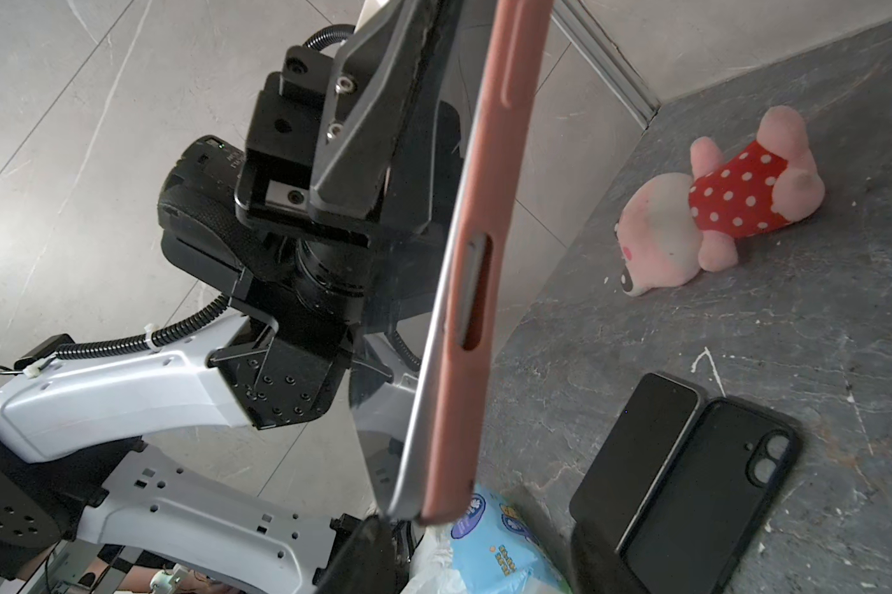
**Question:** Please report the distance between the fingertips and the pink phone case at 494,161. Report lengths in inches.
**Answer:** About 3.0 inches.

